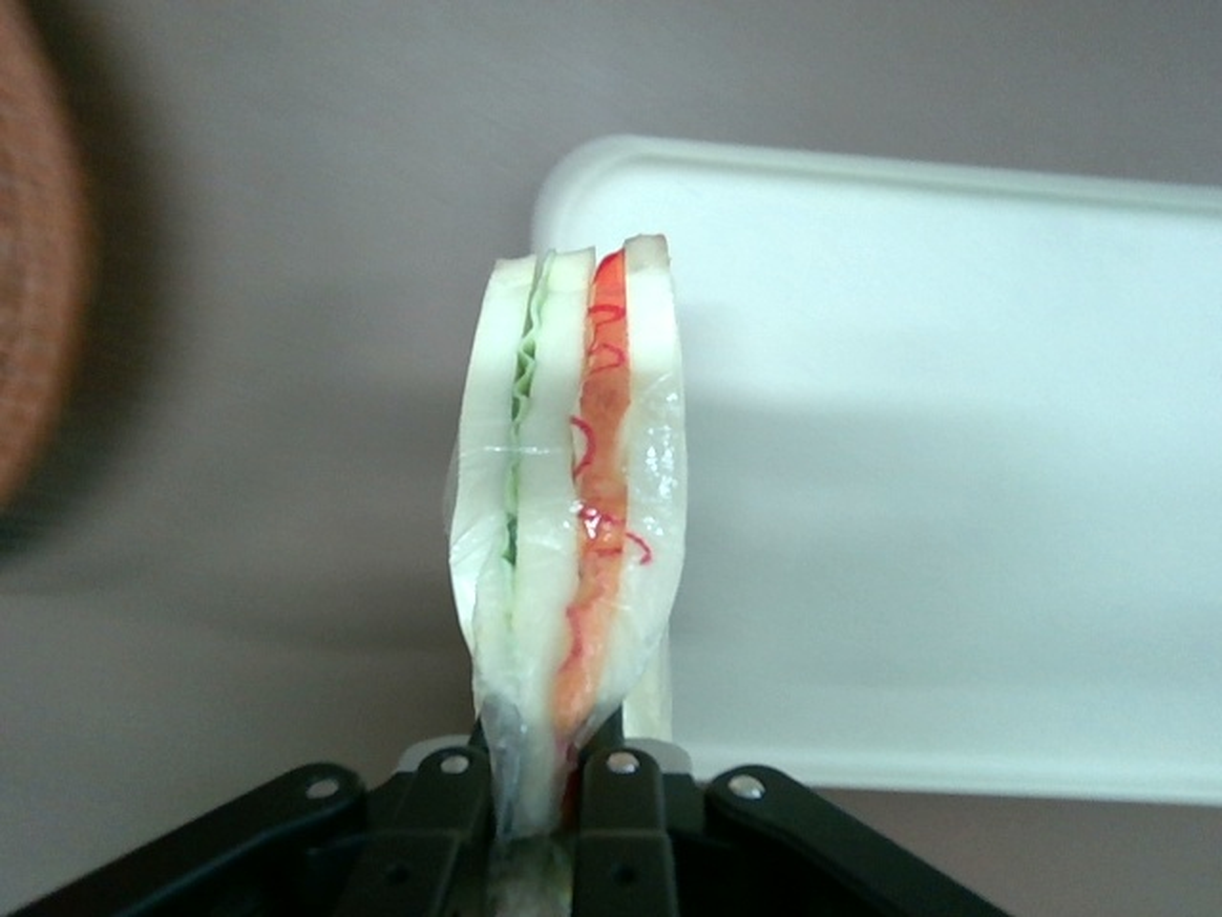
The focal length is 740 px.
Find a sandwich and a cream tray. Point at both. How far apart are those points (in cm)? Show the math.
Sandwich: at (573, 516), depth: about 14.7 cm
Cream tray: at (917, 423), depth: about 30.1 cm
Gap in the image plane: about 13.4 cm
Depth gap = 30.1 - 14.7 = 15.4 cm
Straight-line distance = sqrt(gap in the image plane^2 + depth gap^2) = sqrt(13.4^2 + 15.4^2) = 20.4 cm
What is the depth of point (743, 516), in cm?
31.0
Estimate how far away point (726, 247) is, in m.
0.281
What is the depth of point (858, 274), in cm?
28.5
